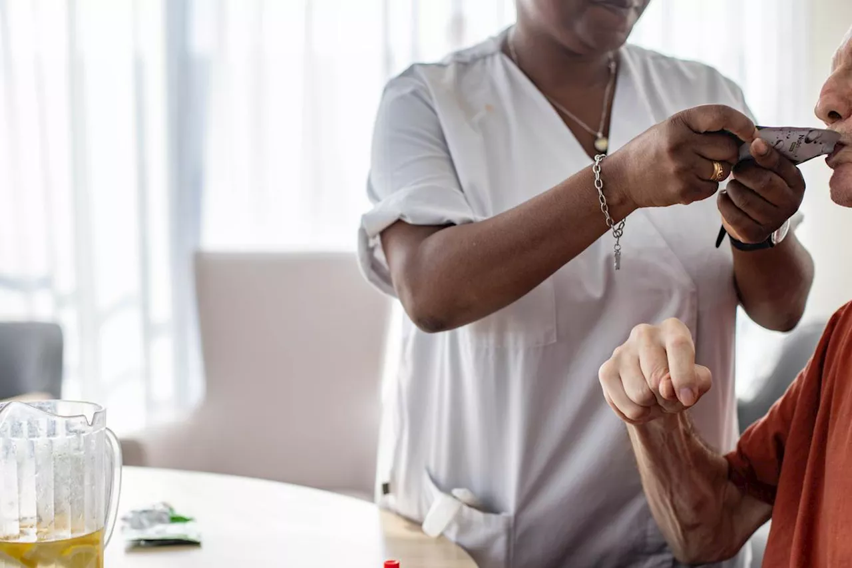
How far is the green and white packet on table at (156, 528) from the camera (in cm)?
120.4
